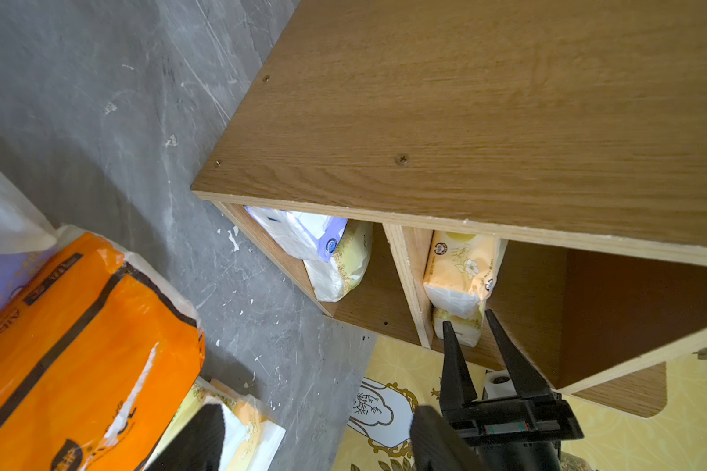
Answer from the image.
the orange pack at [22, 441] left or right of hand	left
